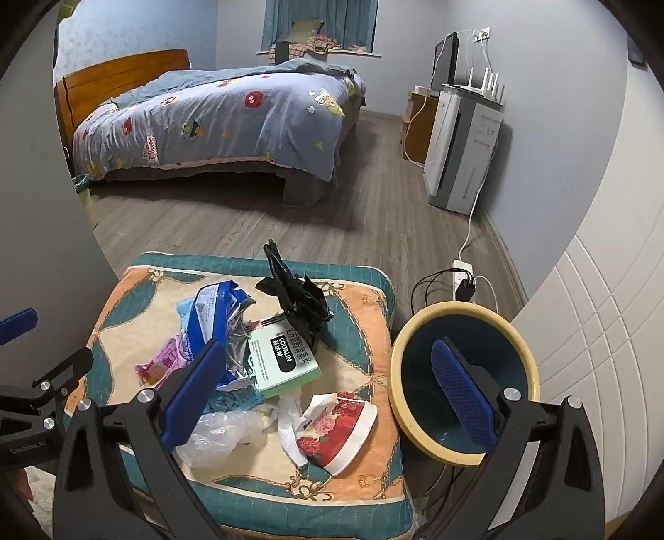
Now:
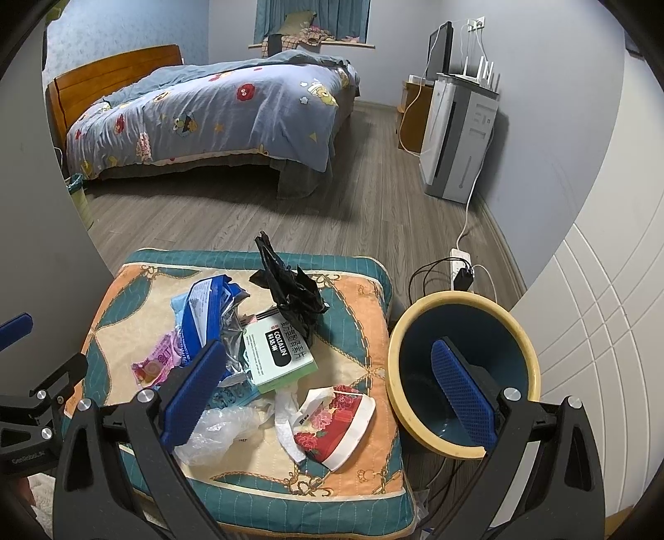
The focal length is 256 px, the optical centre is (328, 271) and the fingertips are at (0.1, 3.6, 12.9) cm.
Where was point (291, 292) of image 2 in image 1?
[298, 300]
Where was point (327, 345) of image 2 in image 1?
[331, 352]
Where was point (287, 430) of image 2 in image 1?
[290, 435]
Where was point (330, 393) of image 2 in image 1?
[333, 399]
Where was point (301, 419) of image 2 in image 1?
[304, 424]
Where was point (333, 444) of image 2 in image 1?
[335, 449]
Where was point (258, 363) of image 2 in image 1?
[263, 368]
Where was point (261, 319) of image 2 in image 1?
[266, 326]
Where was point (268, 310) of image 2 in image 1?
[273, 316]
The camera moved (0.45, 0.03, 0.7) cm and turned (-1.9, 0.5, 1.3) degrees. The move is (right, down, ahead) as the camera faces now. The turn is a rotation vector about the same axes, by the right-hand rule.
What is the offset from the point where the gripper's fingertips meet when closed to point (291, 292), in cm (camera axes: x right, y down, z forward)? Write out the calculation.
Match in image 1: (298, 300)
Lens distortion: small
Without the rotation = (298, 300) rotated by (1.9, -0.5, -1.3) degrees = (296, 292)
Parallax in x = 296 - 291 = 5 px, too small to triangulate
Estimated depth ≈ 25.3 cm
Right of the camera = (x - centre x) × depth / focal length = (291 - 328) × 25.3 / 256 = -3.7 cm
Down from the camera = (y - centre y) × depth / focal length = (292 - 271) × 25.3 / 256 = 2.1 cm
Offset = (right, down, depth) - fingertips = (-3.7, 2.1, 25.3) - (0.1, 3.6, 12.9) = (-3.8, -1.5, 12.4) cm
Would the fingertips close on that exact spot? no
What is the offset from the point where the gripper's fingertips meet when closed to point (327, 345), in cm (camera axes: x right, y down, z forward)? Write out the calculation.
Match in image 1: (331, 352)
Lens distortion: small
Without the rotation = (331, 352) rotated by (1.9, -0.5, -1.3) degrees = (330, 343)
Parallax in x = 330 - 327 = 3 px, too small to triangulate
Estimated depth ≈ 33.2 cm
Right of the camera ≈ -0.2 cm
Down from the camera ≈ 9.8 cm
Offset = (right, down, depth) - fingertips = (-0.2, 9.8, 33.2) - (0.1, 3.6, 12.9) = (-0.3, 6.2, 20.3) cm
Would the fingertips close on that exact spot? no
